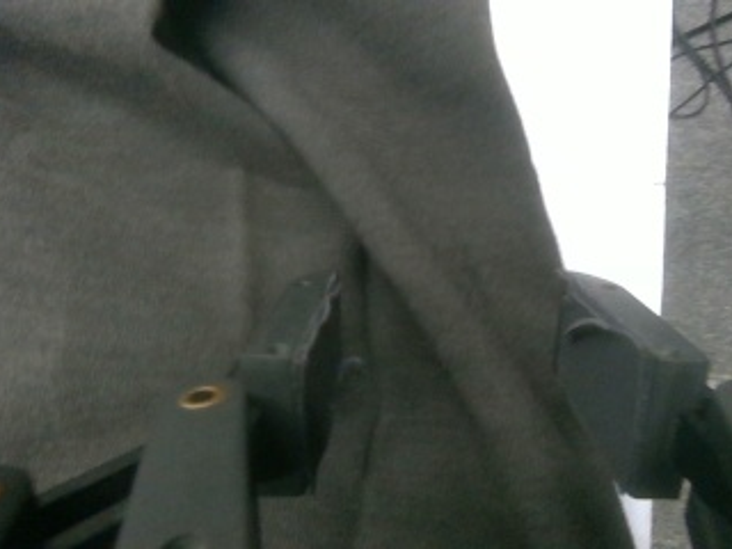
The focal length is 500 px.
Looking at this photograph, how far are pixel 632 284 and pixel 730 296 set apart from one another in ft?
2.493

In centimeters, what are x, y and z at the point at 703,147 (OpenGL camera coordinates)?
(57.4, 21.6, -79.8)

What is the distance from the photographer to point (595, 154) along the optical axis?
0.515ft

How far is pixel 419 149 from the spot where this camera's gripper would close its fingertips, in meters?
0.058

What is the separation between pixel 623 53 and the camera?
6.49 inches

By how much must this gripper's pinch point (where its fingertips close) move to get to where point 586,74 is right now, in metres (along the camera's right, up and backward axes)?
(0.058, 0.075, -0.054)

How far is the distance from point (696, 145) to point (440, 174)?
0.871 metres

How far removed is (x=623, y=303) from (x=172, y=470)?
0.237 feet

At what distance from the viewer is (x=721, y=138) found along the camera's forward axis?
79.6 cm

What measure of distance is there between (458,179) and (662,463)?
0.096m

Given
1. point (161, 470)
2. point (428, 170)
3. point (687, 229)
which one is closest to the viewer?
point (161, 470)

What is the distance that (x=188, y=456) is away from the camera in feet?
0.195

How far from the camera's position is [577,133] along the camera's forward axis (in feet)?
0.524

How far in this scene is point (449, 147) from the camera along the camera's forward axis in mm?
148

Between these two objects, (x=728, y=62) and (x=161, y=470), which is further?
(x=728, y=62)

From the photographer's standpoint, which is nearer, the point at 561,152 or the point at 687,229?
the point at 561,152

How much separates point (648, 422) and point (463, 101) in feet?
0.361

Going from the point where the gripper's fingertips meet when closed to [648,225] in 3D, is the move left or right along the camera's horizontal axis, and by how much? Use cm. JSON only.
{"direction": "right", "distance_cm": 7.1}

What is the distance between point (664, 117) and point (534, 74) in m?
0.046

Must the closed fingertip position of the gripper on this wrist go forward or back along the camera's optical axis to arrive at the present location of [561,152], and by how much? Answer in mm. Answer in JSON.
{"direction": "forward", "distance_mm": 48}

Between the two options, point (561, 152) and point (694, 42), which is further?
point (694, 42)

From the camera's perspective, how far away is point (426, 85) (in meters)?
0.151

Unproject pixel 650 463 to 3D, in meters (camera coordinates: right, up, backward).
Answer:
(0.041, -0.027, -0.069)

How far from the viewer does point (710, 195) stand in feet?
2.540

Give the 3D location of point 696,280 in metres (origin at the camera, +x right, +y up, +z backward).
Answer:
(0.522, -0.009, -0.744)

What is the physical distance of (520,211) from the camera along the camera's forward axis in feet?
0.459

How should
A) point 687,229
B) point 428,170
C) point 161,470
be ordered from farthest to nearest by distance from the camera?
point 687,229, point 428,170, point 161,470
